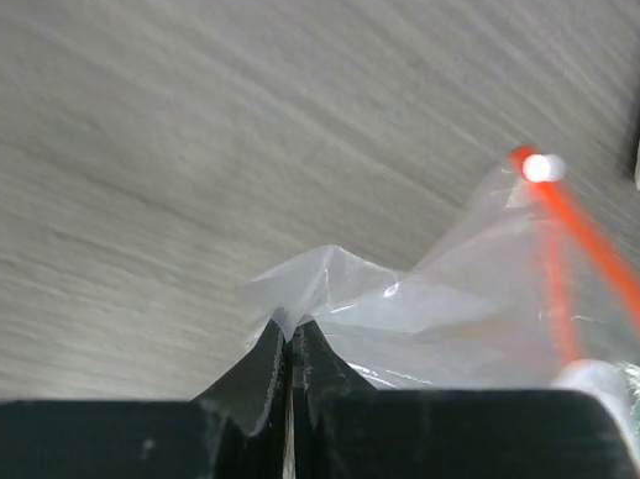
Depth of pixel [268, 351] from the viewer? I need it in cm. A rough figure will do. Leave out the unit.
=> 11
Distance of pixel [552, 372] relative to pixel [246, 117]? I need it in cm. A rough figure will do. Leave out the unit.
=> 30
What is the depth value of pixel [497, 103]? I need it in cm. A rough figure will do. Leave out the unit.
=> 27
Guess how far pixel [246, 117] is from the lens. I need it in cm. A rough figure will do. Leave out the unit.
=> 21
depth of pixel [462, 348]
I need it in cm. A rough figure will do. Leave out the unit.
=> 32
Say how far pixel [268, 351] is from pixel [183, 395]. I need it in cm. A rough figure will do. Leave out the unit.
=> 14
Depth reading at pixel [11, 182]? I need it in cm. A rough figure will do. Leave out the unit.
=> 18
